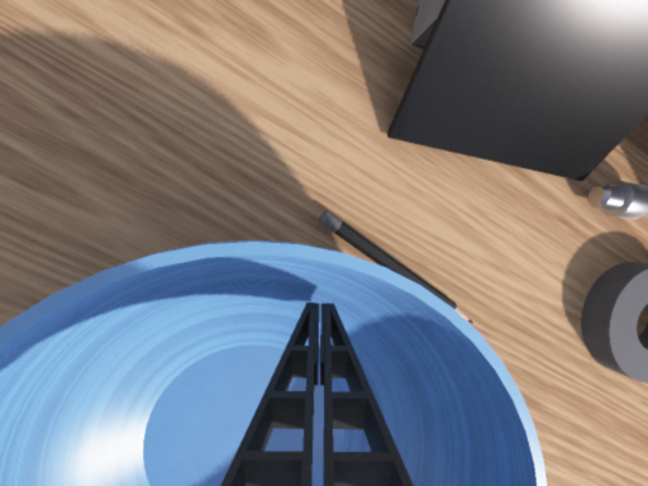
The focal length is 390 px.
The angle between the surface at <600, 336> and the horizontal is 90 degrees.
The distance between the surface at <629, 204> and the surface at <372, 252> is 148 mm.
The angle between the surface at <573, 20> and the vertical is 45 degrees.
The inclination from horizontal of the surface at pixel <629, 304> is 0 degrees.
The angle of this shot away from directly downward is 13 degrees.
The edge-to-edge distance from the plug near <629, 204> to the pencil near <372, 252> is 97 mm.
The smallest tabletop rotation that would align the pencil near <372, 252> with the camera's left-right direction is 35 degrees.
